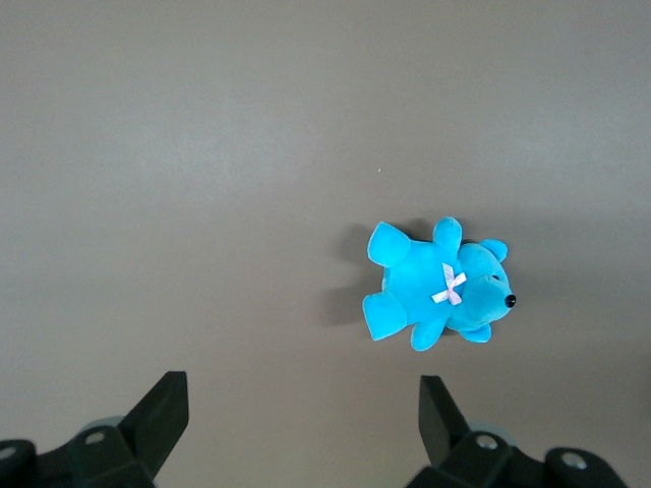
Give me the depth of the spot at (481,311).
about 50.2 centimetres
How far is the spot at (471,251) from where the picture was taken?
about 51.3 centimetres
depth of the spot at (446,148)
about 51.7 centimetres
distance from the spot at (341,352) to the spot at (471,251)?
about 23.0 centimetres
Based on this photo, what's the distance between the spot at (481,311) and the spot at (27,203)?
about 63.4 centimetres
